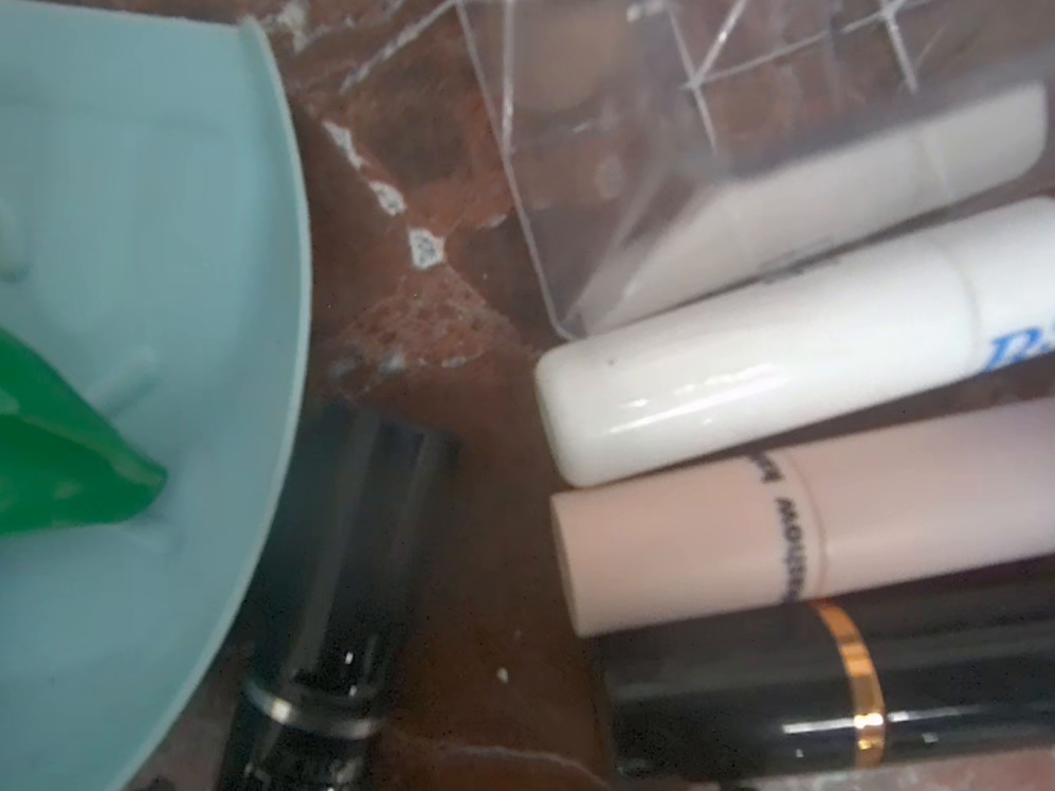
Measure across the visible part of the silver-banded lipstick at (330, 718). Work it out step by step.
Actual size ≈ 1.9 cm
Edges: (240, 698), (381, 730)
Apparent size = √((381 - 240)² + (730 - 698)²) = 145 px
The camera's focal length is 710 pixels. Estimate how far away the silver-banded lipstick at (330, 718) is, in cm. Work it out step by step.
Depth = focal length × actual size / apparent size = 710 × 1.9 / 145 = 9.3 cm
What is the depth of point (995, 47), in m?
0.103
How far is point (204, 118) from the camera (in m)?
0.109
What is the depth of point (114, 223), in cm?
11.2
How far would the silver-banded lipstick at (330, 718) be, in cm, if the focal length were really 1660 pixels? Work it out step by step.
Depth = focal length × actual size / apparent size = 1660 × 1.9 / 145 = 21.8 cm
